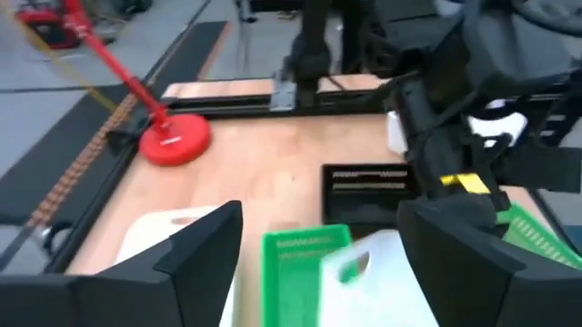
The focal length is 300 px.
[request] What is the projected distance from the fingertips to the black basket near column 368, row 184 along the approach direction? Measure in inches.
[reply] 14.0 inches.
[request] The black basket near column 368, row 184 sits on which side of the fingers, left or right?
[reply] Right.
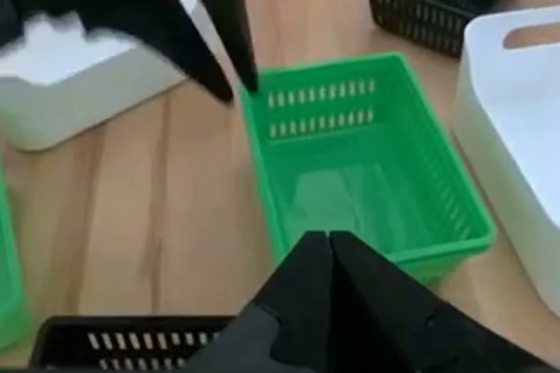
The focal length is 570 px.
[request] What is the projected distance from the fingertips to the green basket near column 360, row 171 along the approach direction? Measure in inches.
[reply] 10.0 inches.
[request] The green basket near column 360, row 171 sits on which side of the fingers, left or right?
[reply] Right.
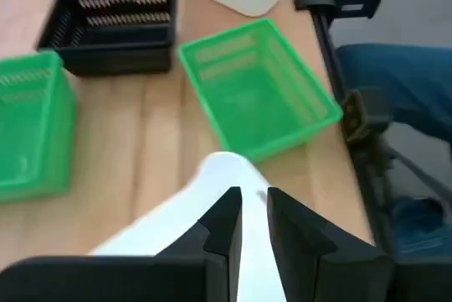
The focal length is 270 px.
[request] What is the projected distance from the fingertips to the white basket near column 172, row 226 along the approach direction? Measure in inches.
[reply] 3.8 inches.
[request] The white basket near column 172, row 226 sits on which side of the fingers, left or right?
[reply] Left.
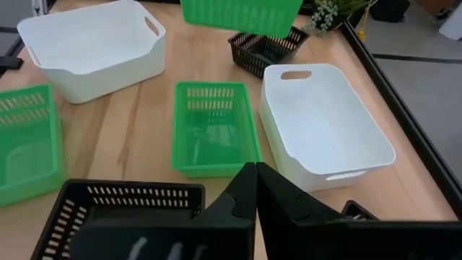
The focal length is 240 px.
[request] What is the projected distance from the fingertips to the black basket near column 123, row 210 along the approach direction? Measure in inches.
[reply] 5.3 inches.
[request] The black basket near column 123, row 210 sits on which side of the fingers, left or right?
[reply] Left.
